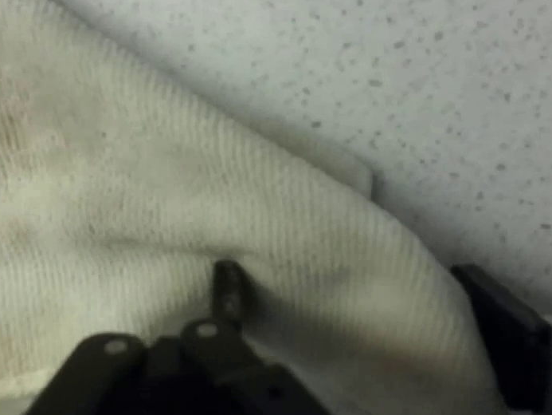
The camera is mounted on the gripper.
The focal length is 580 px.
Question: From the camera's point of view, which is nearer: the point at (481, 258) or the point at (506, 331)?
Answer: the point at (506, 331)

Question: depth of the point at (177, 241)
No need to be exact. Spell it out.
Answer: sixteen centimetres

Question: How far does the camera sit from the point at (227, 185)? No need to be exact. Spell it out.
Answer: fifteen centimetres

Question: What's the z-distance of the point at (413, 39) from the camera? No need to be exact. Spell it out.
Answer: sixteen centimetres

Question: Give an estimate of the distance between the point at (318, 316) and the point at (227, 185). No need to be exact. Spell it out.
Answer: four centimetres

Question: What's the z-distance of the point at (209, 244) from the camera? No need to be exact. Spell it out.
Answer: fifteen centimetres

